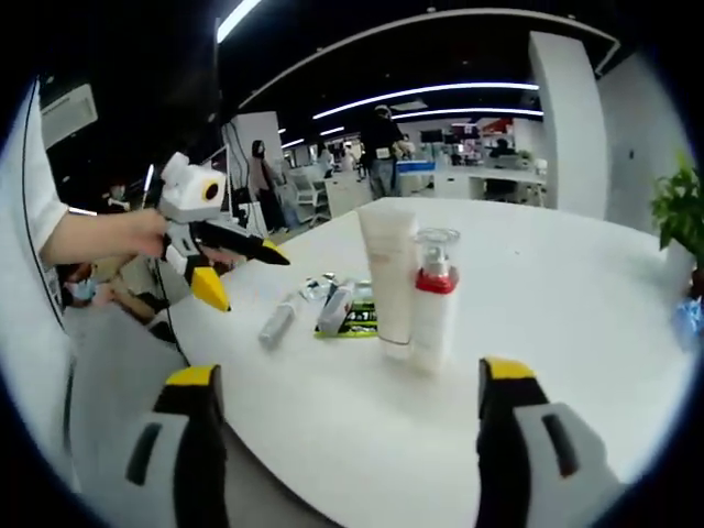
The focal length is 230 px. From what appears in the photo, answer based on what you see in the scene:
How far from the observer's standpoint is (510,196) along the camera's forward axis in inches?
92.41

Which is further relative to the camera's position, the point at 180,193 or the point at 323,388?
the point at 323,388

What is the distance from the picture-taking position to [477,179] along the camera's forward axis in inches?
86.44

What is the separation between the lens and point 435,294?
0.636 ft

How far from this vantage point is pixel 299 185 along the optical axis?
353.8 centimetres

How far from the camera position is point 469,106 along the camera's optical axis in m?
3.945

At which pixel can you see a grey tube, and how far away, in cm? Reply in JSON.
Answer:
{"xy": [334, 306], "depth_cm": 35.2}

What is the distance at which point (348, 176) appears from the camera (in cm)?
286.2

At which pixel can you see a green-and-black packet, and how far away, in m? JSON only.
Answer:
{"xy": [354, 323], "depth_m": 0.349}

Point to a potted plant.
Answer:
(682, 210)

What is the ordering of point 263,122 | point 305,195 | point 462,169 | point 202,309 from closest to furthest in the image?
point 202,309 < point 462,169 < point 305,195 < point 263,122

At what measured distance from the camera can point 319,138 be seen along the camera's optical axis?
4841 millimetres

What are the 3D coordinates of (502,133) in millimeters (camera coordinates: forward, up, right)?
(3788, 2946, 3454)

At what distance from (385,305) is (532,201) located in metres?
3.116

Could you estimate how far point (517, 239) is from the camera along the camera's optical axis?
20.52 inches

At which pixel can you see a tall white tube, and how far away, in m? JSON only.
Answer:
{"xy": [386, 274], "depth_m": 0.226}

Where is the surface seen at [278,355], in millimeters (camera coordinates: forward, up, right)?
(308, -136, -105)

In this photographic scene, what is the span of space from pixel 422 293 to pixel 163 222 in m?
0.300

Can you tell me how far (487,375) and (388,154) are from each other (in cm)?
253.6

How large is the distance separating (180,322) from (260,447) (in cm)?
38.0

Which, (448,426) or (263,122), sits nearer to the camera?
(448,426)
